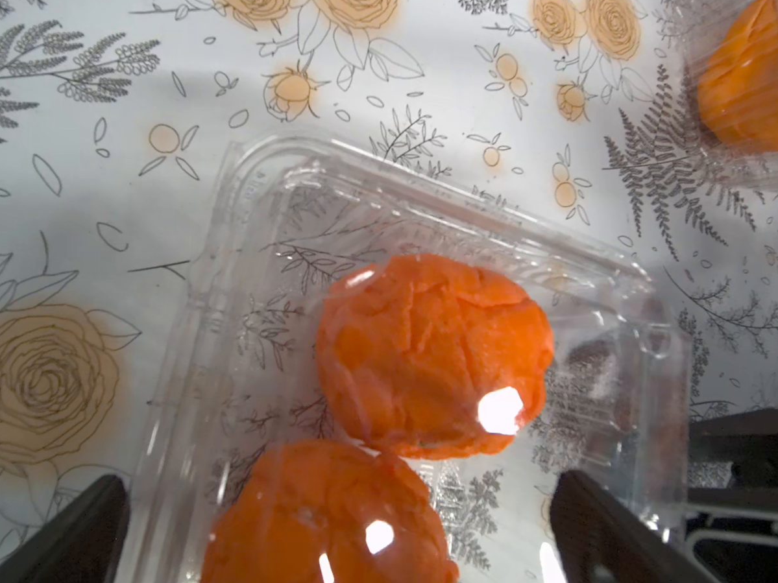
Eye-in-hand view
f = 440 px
Q1. What's the distance between the gripper's fingertips and the open container at (238,193) (m)?
A1. About 0.09 m from the open container at (238,193).

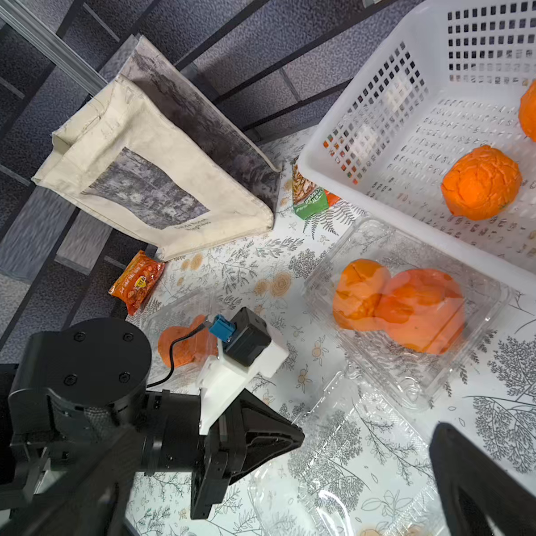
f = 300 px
Q2. What's the distance between the gripper's fingertips and the filled container at (411,391) (m)?
A2. About 0.25 m from the filled container at (411,391).

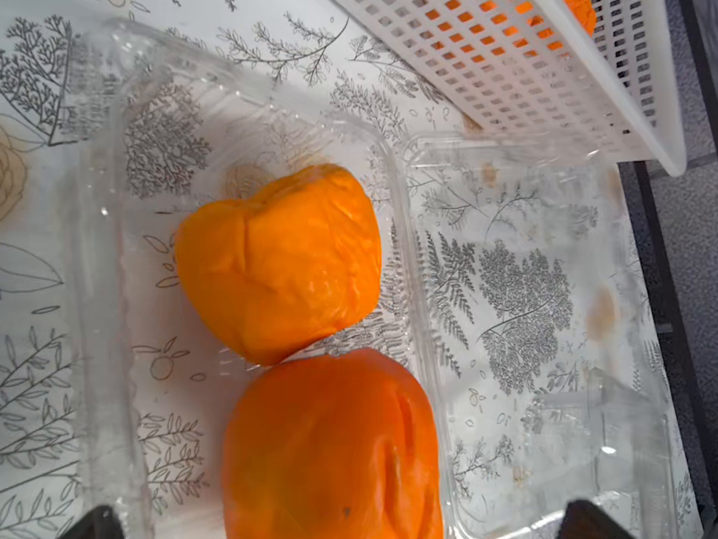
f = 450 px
Q3. What's the distance between the gripper's fingertips and the open container at (116,283) (m)?
A3. About 0.11 m from the open container at (116,283).

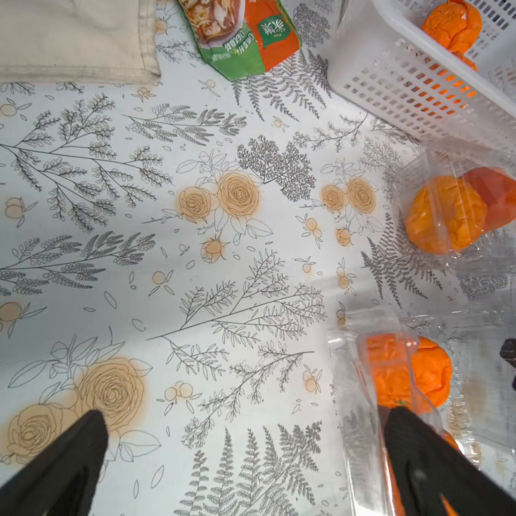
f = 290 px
Q4. What's the distance between the gripper's fingertips and the green packet at (241,41) (m)?
A4. About 0.31 m from the green packet at (241,41).

